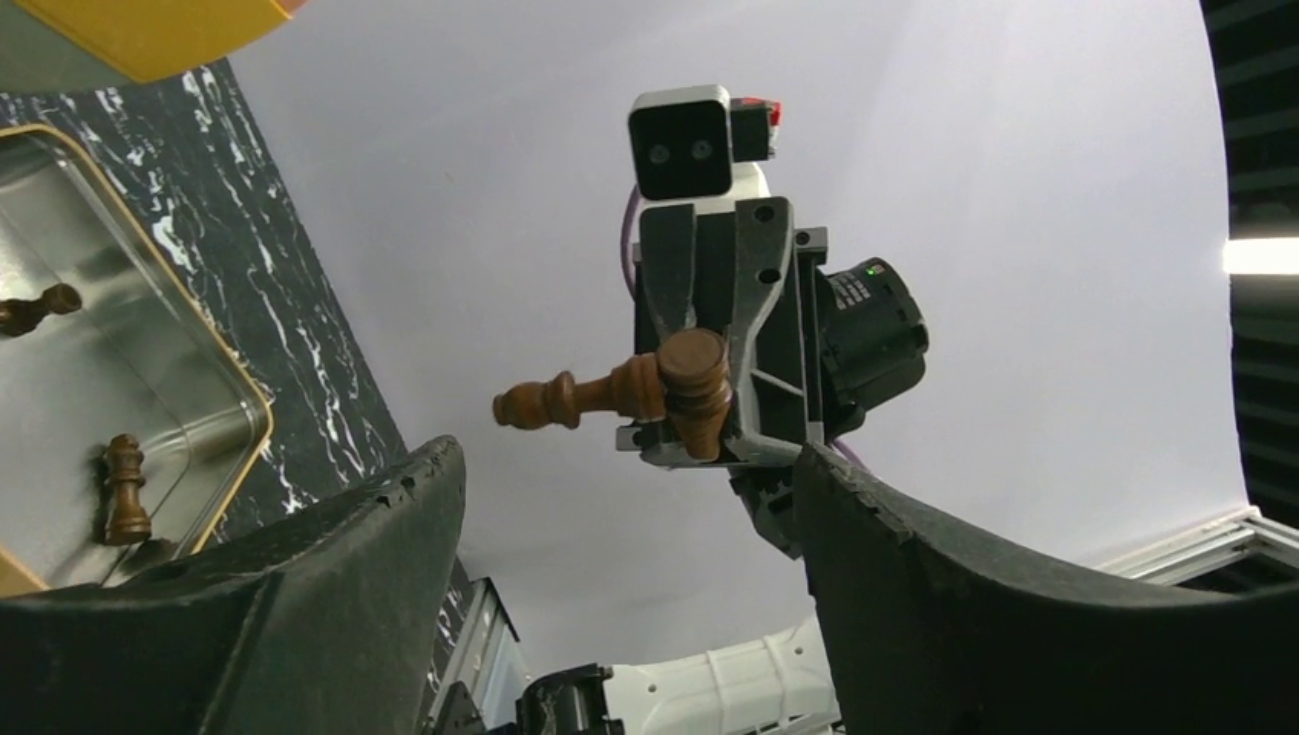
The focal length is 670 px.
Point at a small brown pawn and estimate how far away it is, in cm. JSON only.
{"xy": [127, 529], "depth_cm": 30.7}
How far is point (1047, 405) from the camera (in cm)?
78.2
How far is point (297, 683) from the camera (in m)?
0.077
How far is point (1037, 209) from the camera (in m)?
0.739
